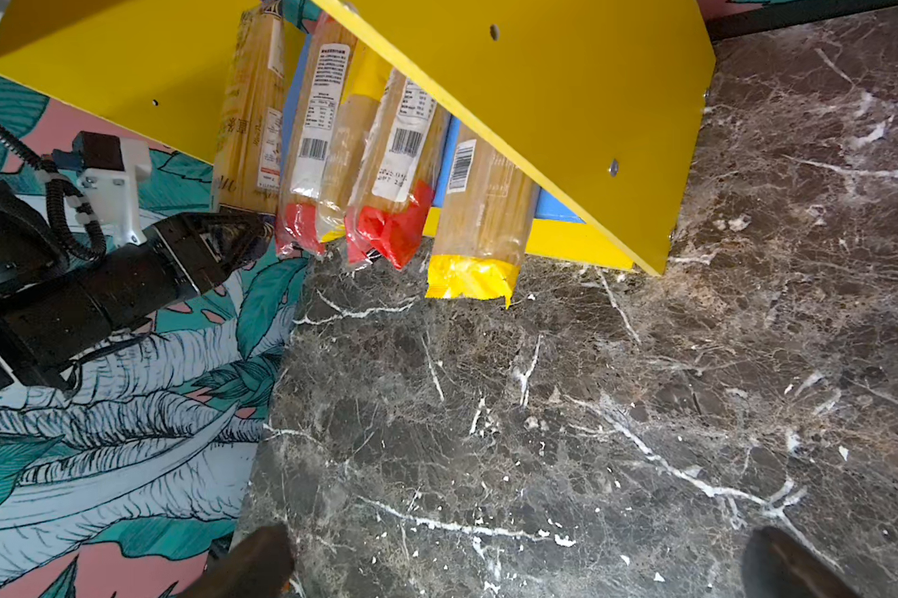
Is the pasta packet at <489, 201> to the gripper's left or to its right? -> Left, as far as I can tell.
Sideways move to line up with the red-ended packet at <390, 206>, please. (in centimetres) -> Probably 10.4 centimeters left.
how much further forward from the fingertips to the pasta packet at <489, 201>
(in centimetres) -> 24.6 centimeters from the fingertips.
Would the hand remain short of the red-ended packet at <390, 206> following a 15 centimeters forward move along its axis? -> Yes.
